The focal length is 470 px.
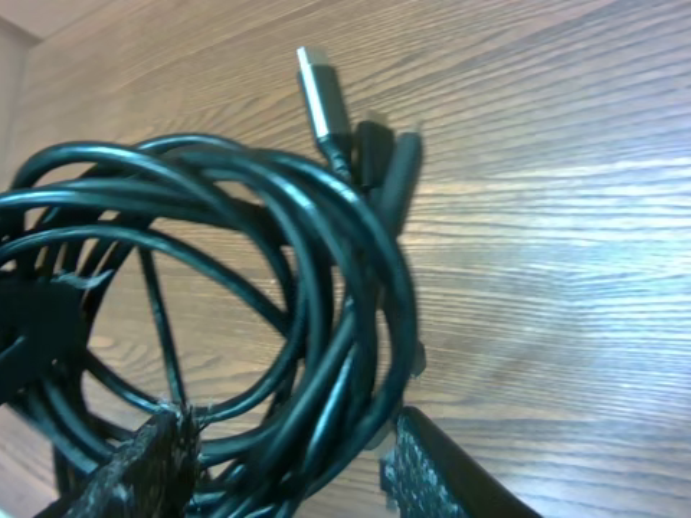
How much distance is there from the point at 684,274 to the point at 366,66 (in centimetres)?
29.8

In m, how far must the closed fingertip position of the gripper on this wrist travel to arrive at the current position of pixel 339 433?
0.008

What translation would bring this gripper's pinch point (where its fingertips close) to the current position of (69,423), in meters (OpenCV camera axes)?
(-0.062, 0.008, 0.020)

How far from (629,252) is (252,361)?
0.315m

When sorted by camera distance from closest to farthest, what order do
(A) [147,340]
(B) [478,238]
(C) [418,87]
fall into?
(B) [478,238] → (C) [418,87] → (A) [147,340]

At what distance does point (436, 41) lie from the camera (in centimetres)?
40.7

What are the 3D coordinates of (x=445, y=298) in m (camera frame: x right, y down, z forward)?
(0.075, 0.030, 0.362)

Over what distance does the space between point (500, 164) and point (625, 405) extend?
17.9cm

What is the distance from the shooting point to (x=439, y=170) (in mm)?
384

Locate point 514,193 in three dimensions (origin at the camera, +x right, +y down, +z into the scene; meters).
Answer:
(0.121, -0.047, 0.350)

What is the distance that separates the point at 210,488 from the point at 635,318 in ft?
0.940

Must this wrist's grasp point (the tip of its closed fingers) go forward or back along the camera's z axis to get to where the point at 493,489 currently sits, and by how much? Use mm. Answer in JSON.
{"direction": "back", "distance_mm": 30}

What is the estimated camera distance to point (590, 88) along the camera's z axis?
1.110ft

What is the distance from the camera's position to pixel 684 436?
28.0 centimetres

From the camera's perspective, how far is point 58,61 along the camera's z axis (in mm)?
797

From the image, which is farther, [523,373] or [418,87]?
[418,87]

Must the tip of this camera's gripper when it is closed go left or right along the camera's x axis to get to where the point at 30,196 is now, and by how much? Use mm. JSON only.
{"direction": "left", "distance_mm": 60}

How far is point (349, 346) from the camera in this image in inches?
3.53

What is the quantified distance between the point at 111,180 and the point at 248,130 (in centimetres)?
42.6

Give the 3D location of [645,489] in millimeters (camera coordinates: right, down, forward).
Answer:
(171, 132, 284)

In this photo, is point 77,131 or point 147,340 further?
point 77,131

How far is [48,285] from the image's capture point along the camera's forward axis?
11.1cm

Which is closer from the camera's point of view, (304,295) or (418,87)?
(304,295)

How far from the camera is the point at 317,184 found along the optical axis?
89 mm

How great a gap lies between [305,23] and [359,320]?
48.2cm

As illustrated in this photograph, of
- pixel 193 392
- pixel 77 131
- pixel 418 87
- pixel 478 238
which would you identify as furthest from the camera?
pixel 77 131

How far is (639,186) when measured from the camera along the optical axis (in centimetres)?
31.3
